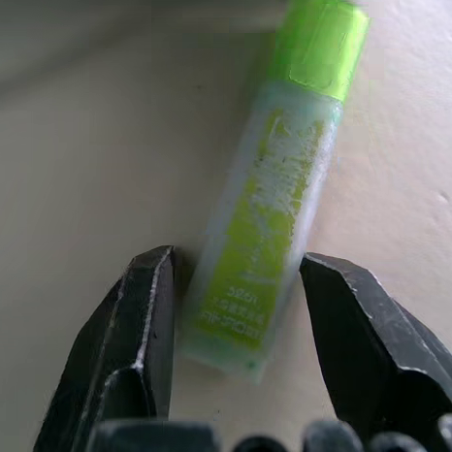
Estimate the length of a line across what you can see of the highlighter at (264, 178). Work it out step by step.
Physical size ≈ 2.3 cm
Edge pixels: (231, 167), (318, 196)
Apparent size = sqrt((318 - 231)^2 + (196 - 167)^2) = 92 px
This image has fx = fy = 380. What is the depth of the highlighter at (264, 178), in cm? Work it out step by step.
Distance from the camera = focal length * physical size / apparent size = 380 * 2.3 / 92 = 9.5 cm
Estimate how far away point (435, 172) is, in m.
0.112
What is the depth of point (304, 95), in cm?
9.7
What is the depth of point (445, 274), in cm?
10.6
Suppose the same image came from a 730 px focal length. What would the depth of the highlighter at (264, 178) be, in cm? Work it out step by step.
Distance from the camera = focal length * physical size / apparent size = 730 * 2.3 / 92 = 18.2 cm
